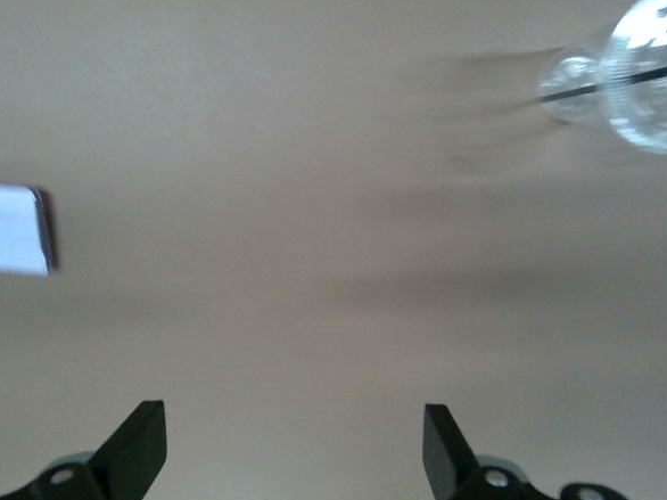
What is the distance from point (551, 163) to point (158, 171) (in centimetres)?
36.5

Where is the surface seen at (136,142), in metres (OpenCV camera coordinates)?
(-0.186, -0.101, 0.412)

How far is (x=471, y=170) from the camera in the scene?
40.6cm

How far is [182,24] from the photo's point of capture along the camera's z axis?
38.2 centimetres

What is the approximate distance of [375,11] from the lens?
373 mm

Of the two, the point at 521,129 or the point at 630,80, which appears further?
the point at 521,129

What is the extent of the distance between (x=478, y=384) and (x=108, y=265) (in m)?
0.406

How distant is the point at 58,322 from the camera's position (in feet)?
1.534

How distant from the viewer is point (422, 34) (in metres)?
0.376

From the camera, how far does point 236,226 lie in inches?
16.93

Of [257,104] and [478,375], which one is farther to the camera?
[478,375]

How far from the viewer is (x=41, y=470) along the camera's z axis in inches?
20.63

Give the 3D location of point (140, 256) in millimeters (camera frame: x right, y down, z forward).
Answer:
(-196, 7, 443)

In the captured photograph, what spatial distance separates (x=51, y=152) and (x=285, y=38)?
0.248 m

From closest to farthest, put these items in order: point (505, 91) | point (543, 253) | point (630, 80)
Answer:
1. point (630, 80)
2. point (505, 91)
3. point (543, 253)

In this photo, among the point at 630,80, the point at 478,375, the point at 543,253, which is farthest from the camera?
the point at 478,375

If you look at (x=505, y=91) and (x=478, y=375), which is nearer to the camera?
(x=505, y=91)

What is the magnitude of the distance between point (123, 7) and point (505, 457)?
0.593 meters

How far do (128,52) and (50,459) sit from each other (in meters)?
0.474

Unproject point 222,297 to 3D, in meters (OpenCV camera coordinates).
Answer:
(-0.114, 0.049, 0.451)

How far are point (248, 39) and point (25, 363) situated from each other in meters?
0.424

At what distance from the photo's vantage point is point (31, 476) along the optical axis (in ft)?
1.727

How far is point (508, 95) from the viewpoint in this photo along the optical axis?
38.7cm
